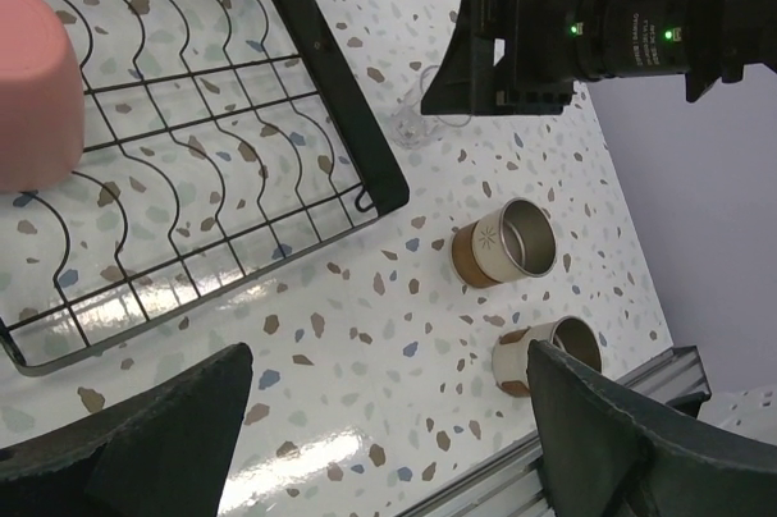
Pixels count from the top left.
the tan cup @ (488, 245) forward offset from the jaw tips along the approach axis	0.246 meters
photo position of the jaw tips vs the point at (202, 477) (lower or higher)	higher
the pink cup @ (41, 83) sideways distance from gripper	left by 0.164 meters
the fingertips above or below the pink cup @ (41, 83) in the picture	below
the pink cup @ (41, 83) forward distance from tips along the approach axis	0.134 meters
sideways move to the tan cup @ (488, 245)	right by 0.076 meters
